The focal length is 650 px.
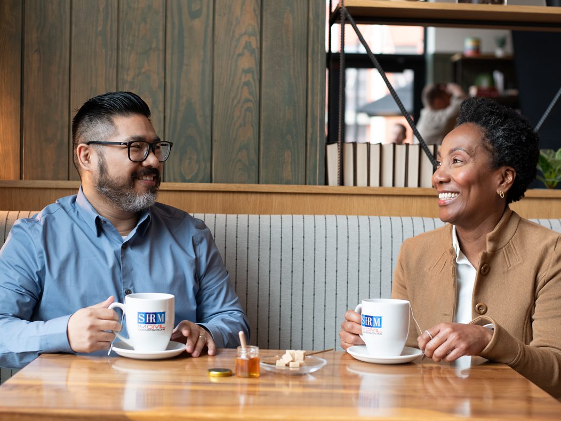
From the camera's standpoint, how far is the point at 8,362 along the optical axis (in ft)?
4.44

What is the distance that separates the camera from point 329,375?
3.62ft

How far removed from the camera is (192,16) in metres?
2.22

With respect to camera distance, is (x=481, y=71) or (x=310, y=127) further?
(x=481, y=71)

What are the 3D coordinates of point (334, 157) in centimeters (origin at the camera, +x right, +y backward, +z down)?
(19, -226, -18)

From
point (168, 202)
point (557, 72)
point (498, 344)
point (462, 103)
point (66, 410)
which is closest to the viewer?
point (66, 410)

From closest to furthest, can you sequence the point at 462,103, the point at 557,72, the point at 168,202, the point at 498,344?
the point at 498,344
the point at 462,103
the point at 168,202
the point at 557,72

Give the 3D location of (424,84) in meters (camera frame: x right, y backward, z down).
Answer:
(1.40, -6.34, -1.23)

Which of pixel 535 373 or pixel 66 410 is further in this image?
pixel 535 373

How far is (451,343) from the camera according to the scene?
3.87 ft

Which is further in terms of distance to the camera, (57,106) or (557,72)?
(557,72)

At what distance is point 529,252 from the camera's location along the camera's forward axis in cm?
150

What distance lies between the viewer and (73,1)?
2.18 metres

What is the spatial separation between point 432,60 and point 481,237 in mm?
4936

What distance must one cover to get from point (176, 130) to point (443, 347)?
1.34 m

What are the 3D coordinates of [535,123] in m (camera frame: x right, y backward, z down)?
(2.01, -5.15, -0.69)

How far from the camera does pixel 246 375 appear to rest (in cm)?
107

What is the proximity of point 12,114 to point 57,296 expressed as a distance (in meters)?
0.93

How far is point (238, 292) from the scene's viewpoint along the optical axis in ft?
6.45

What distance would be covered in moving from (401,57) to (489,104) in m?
4.83

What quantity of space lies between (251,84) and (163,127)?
334 millimetres

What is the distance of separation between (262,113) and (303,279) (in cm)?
62

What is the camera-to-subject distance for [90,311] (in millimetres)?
1205
